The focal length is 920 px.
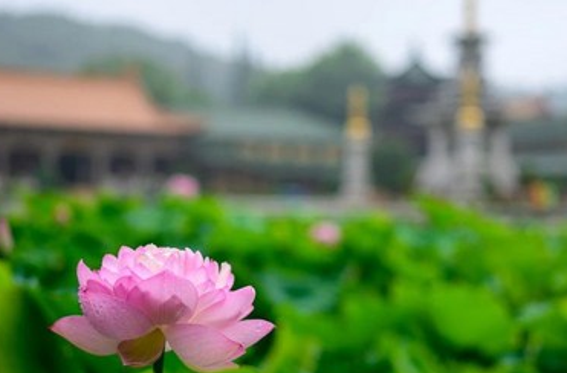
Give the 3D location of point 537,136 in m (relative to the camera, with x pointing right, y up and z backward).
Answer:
(4.57, 0.90, -16.57)

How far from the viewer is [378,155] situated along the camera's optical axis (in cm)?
1875

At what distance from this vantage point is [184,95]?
98.3 feet

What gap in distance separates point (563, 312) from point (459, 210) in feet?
5.13

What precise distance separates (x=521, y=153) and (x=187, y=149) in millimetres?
6210

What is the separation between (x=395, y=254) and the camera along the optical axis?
170cm

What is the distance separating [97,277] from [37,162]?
1663 centimetres

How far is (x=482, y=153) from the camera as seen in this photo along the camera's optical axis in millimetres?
15301

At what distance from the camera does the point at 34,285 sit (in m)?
0.68

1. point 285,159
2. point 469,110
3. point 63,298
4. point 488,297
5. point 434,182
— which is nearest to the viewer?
point 63,298

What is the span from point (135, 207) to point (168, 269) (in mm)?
2161

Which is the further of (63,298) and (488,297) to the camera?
(488,297)

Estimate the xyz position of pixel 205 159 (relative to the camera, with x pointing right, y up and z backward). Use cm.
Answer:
(-145, 50, -1725)

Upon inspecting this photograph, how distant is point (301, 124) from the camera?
20029 millimetres

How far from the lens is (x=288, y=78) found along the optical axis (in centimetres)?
2945

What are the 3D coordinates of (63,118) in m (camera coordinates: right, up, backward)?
(-3.88, 1.20, -16.34)

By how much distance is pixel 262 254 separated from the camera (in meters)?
1.72

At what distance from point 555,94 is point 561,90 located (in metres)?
0.64

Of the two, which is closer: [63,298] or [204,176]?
[63,298]

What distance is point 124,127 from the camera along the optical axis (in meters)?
16.6

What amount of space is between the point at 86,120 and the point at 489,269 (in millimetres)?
15315

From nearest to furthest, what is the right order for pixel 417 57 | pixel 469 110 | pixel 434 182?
1. pixel 469 110
2. pixel 434 182
3. pixel 417 57
